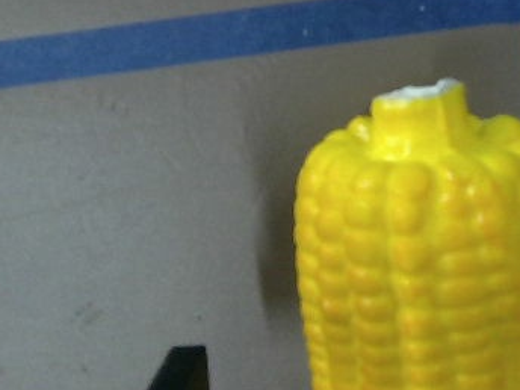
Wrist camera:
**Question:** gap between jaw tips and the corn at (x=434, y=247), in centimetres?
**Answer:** 6.0 cm.

